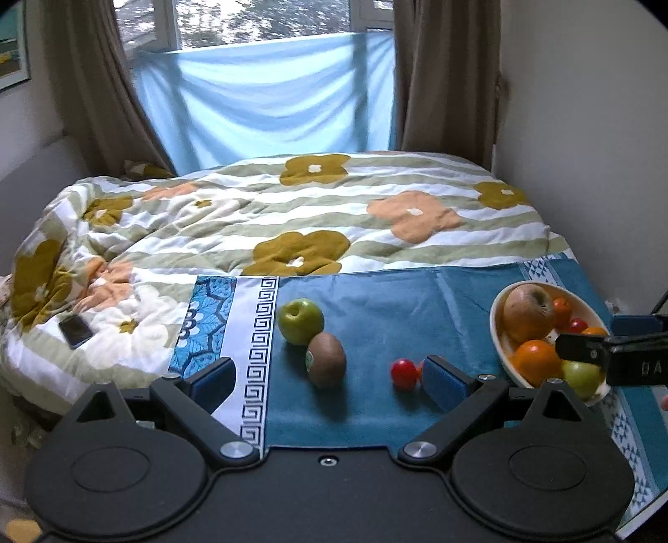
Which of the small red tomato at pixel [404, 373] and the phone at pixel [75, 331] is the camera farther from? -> The more distant is the phone.
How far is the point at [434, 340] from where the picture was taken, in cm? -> Depth: 36.5 centimetres.
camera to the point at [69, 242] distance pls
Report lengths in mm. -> Maybe 739 millimetres.
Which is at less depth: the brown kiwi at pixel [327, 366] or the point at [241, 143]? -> The nearer one is the brown kiwi at pixel [327, 366].
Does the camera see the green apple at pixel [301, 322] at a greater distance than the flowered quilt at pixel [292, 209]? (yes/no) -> No
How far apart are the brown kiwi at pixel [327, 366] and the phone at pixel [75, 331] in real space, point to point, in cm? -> Approximately 75.4 centimetres.
